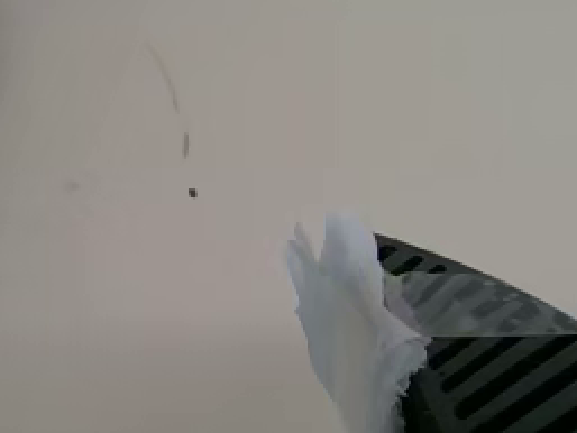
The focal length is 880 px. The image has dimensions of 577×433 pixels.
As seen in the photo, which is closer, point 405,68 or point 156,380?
point 156,380

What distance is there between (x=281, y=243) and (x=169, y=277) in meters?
0.06

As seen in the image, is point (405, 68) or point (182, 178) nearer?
point (182, 178)

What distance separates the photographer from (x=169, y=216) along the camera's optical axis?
1.354 ft

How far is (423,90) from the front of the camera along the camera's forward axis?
49.9 cm

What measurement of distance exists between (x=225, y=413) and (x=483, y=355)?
0.26m

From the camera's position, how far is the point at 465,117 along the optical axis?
0.49 m

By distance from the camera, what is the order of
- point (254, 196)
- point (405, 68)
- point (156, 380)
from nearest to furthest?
point (156, 380) < point (254, 196) < point (405, 68)

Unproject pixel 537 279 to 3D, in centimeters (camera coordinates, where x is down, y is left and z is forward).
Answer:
(2.9, -11.0, 41.6)

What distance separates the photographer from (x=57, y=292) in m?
0.37

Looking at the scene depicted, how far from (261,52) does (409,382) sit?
42.2 cm

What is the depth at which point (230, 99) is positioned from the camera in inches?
18.69

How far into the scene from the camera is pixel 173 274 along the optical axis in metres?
0.39

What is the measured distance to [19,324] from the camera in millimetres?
360

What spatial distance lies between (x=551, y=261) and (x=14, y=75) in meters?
0.29

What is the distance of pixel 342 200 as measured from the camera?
1.421 feet

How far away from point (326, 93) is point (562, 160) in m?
0.12

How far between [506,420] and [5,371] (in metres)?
0.29

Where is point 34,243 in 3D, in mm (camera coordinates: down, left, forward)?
(12, 117, 392)

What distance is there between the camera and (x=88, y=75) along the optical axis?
0.48m

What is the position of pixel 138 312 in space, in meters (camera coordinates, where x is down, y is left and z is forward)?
(0.042, 0.065, 0.373)

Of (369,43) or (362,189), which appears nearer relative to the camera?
(362,189)

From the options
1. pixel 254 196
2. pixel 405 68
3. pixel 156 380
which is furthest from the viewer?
pixel 405 68
